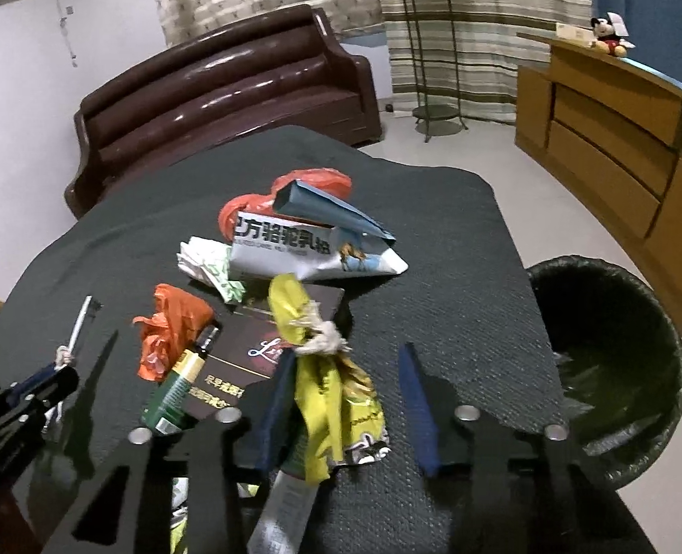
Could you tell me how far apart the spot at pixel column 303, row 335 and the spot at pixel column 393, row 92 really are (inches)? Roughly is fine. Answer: 89
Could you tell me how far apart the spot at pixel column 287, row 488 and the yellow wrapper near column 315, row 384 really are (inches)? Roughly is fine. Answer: 2
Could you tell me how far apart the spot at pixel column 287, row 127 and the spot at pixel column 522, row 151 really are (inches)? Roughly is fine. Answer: 58
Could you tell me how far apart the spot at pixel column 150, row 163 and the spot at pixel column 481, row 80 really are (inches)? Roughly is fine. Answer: 81
